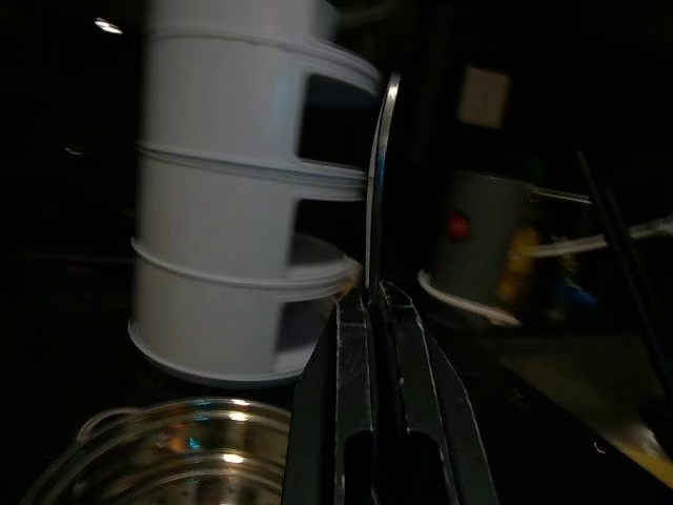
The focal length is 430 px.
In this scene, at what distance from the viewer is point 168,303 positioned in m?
0.393

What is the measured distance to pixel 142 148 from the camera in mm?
391

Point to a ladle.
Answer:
[378,179]

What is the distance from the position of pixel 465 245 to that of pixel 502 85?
0.883ft

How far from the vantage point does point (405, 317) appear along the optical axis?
86mm

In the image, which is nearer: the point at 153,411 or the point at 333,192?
the point at 153,411

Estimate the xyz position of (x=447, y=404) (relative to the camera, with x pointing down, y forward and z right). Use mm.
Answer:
(26, 71, 18)

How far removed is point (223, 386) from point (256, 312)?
0.248 ft

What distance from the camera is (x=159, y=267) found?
0.388m

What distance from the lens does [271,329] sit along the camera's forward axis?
40.2 centimetres

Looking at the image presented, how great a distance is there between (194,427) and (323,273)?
190 millimetres

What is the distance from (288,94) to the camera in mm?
359

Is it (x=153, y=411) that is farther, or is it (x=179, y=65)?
(x=179, y=65)

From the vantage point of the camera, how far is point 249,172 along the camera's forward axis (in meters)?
0.360

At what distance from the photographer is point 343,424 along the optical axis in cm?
6.6

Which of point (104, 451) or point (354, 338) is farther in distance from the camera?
point (104, 451)

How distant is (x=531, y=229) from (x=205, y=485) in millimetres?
646

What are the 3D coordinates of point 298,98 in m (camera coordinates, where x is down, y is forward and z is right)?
(-0.129, 0.364, -0.036)
